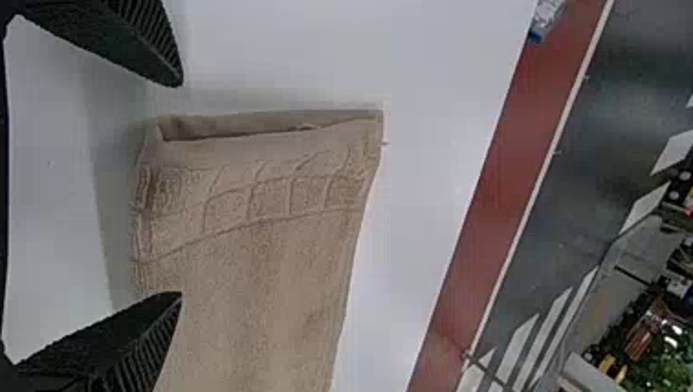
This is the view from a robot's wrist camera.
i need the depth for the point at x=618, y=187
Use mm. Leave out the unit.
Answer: 4626
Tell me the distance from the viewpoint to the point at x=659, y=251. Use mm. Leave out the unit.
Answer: 7889
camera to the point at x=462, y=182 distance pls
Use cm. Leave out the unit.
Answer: 41.4
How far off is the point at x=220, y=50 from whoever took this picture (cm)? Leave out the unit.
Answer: 20.8
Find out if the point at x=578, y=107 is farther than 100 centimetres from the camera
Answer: yep
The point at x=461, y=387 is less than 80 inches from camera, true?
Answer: nope
